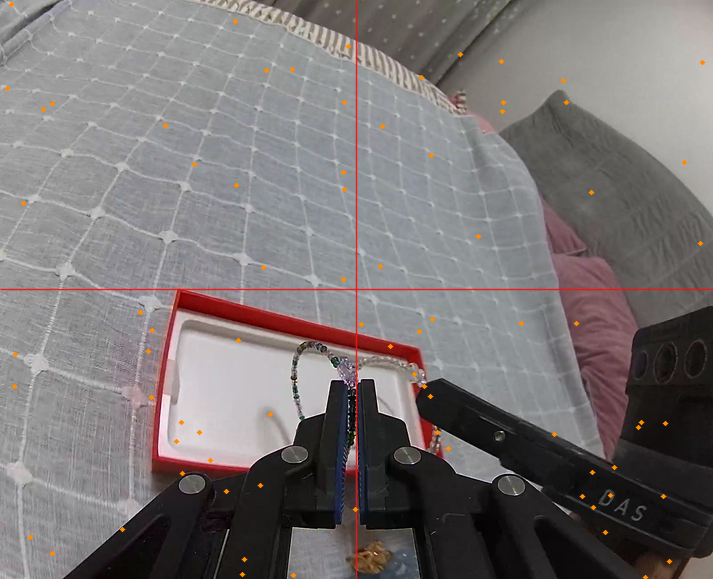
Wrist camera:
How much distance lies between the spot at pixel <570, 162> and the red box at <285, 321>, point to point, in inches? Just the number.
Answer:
56.6
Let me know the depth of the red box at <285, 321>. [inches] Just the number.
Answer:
7.7
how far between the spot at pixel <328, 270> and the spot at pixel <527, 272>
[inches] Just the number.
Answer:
18.9
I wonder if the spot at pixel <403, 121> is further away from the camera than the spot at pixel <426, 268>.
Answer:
yep
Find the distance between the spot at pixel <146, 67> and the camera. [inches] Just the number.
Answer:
13.5
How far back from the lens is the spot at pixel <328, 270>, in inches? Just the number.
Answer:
13.2
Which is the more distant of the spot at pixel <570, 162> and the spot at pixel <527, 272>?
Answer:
spot at pixel <570, 162>
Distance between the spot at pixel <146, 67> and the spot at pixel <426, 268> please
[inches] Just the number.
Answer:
22.5
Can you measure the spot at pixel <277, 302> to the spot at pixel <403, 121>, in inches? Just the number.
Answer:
22.5
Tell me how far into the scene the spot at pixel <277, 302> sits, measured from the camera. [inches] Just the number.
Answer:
10.6
